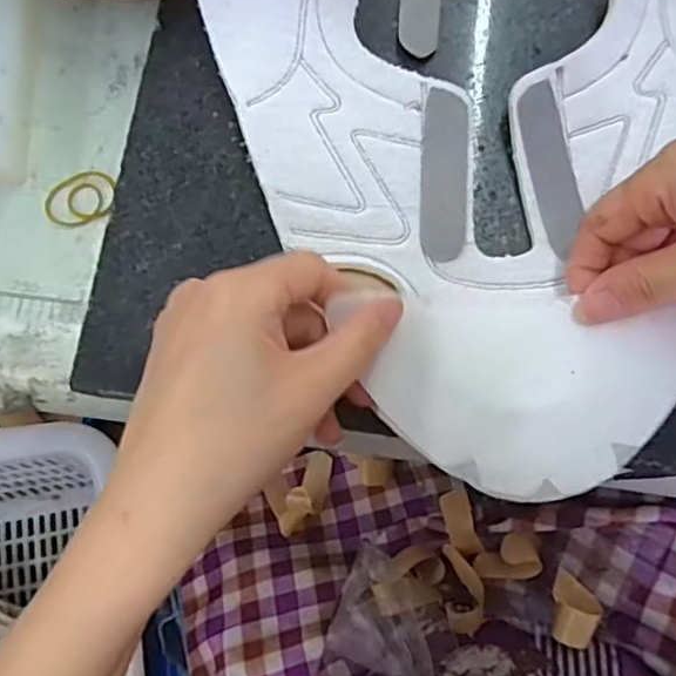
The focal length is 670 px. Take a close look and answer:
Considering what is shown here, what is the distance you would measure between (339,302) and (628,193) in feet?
0.379

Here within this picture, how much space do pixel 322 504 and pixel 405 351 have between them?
29.0cm

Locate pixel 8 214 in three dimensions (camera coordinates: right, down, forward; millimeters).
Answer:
(-161, -61, 333)

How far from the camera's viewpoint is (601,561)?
398 millimetres

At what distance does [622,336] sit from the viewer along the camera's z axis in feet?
0.863

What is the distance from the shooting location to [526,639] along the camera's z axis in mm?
397

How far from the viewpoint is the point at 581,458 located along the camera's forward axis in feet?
0.827

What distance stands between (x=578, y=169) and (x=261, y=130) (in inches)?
5.76

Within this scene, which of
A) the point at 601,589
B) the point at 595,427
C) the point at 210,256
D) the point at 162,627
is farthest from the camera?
the point at 162,627

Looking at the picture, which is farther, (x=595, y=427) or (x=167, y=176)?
(x=167, y=176)

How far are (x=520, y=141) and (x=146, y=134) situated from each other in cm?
17.4

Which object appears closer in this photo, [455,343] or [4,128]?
[455,343]

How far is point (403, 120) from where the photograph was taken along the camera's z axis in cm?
30.7

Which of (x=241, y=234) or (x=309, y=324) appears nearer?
(x=309, y=324)

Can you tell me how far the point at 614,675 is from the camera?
37.2 cm

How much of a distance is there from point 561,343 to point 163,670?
17.30 inches

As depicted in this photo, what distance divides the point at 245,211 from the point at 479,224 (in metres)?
0.106

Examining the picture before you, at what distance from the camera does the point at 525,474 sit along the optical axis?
25.3 cm

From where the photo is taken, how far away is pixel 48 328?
322mm

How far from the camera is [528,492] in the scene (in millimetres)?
251

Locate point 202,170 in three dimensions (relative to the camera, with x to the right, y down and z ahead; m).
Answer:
(-0.063, -0.078, 0.310)

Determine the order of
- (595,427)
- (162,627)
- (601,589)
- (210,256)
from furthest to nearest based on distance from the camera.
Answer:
1. (162,627)
2. (601,589)
3. (210,256)
4. (595,427)

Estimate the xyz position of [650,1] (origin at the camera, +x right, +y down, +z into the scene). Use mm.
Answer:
(149, -160, 306)
